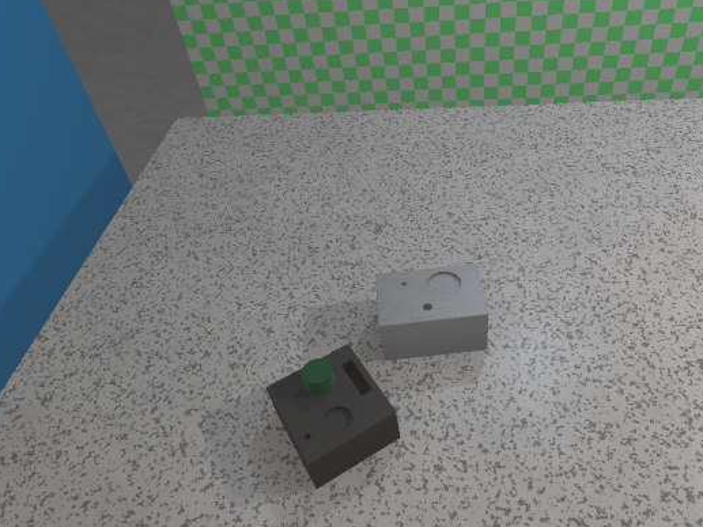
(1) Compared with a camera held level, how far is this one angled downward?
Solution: approximately 44 degrees
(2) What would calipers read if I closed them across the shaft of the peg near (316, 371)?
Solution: approximately 23 mm
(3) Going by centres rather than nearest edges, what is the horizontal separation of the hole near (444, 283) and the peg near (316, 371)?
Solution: approximately 135 mm
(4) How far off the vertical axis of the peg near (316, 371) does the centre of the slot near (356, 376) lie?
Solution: approximately 28 mm
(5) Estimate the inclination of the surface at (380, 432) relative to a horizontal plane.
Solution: approximately 90 degrees
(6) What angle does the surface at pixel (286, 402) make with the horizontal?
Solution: approximately 0 degrees
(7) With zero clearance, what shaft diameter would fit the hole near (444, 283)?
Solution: approximately 30 mm
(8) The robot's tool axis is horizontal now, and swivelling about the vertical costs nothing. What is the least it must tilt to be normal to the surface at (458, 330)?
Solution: approximately 0 degrees
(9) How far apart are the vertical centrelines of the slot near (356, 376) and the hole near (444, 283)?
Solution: approximately 112 mm
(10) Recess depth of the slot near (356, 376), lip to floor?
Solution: approximately 18 mm
